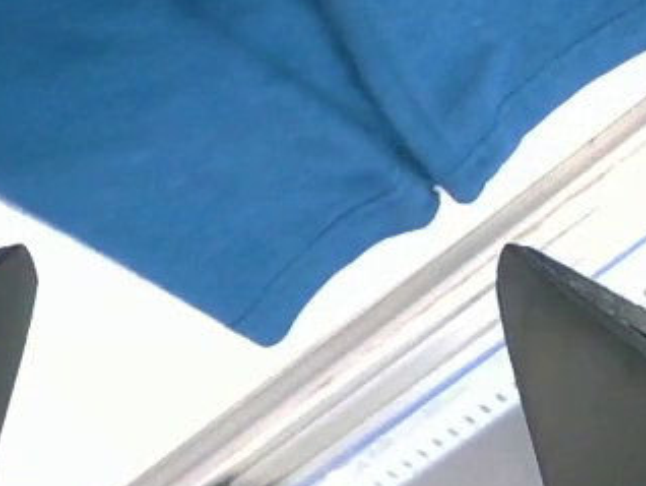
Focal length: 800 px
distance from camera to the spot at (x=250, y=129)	25.9 cm
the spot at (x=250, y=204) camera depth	28.2 cm
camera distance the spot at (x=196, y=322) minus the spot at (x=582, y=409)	21.2 cm
